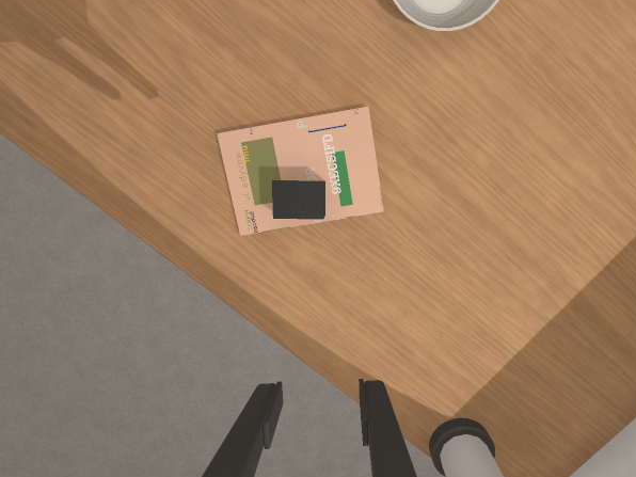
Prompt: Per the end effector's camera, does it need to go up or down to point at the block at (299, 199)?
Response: up

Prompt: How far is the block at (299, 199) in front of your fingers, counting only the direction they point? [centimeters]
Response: 27.7 cm

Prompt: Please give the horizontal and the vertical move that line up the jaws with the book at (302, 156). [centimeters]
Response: left: 4.2 cm, up: 11.7 cm

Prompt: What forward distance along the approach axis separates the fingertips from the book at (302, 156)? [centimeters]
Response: 31.2 cm

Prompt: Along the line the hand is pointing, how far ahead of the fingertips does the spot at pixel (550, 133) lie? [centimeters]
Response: 32.4 cm

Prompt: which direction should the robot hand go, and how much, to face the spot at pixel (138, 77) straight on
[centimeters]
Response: left: 23.7 cm, up: 21.0 cm

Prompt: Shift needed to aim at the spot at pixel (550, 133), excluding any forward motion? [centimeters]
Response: right: 26.0 cm, up: 14.5 cm

